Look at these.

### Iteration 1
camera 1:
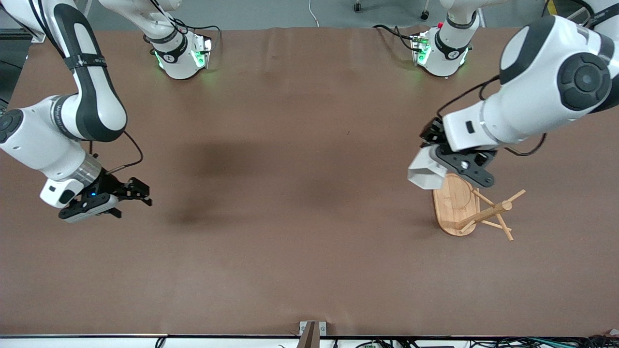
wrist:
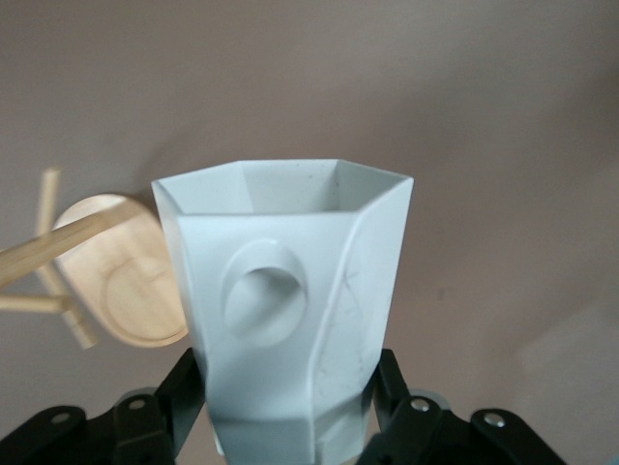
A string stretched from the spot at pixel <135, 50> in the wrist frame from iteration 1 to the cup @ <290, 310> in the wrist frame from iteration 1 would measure eighteen inches.

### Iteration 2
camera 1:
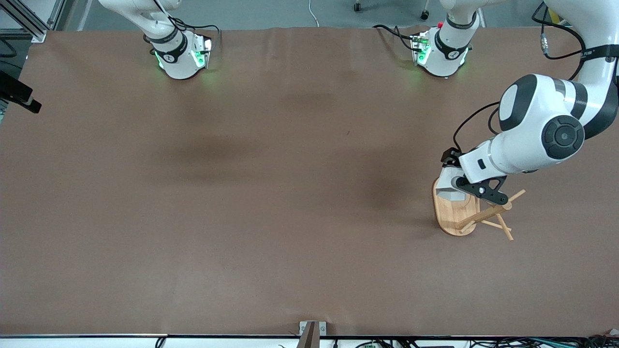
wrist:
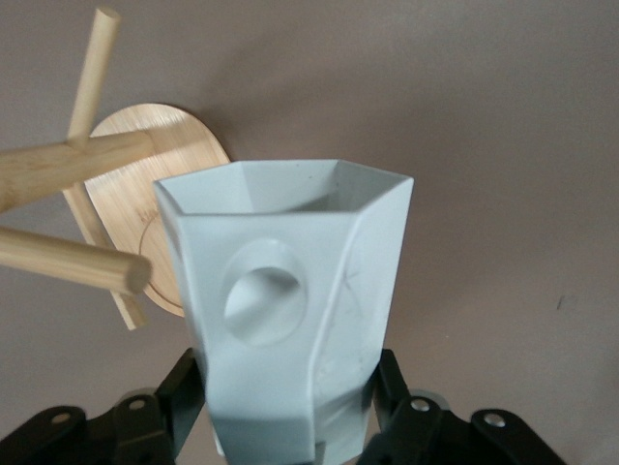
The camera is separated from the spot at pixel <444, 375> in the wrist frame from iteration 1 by twenty-four inches.

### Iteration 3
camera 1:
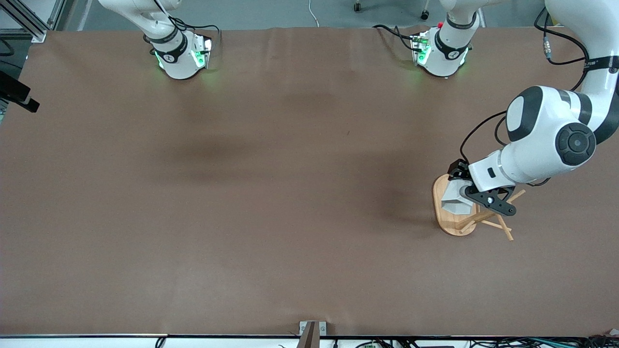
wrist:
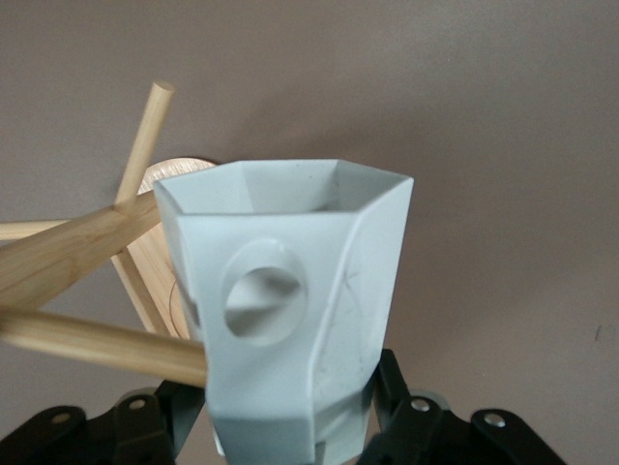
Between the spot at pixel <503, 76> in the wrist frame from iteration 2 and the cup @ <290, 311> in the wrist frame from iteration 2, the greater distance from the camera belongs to the spot at pixel <503, 76> in the wrist frame from iteration 2.
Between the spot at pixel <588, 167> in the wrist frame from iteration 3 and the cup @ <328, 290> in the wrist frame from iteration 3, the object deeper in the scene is the spot at pixel <588, 167> in the wrist frame from iteration 3.
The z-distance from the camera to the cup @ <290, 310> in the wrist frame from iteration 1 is four inches.
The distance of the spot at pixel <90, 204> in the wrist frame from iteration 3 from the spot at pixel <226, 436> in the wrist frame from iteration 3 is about eleven inches.
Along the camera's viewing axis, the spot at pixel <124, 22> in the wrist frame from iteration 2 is twelve inches out.
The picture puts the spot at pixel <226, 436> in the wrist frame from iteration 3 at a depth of five inches.
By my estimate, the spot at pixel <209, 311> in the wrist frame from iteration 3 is four inches from the camera.
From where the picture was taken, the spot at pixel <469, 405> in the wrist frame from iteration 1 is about twenty-five inches away.
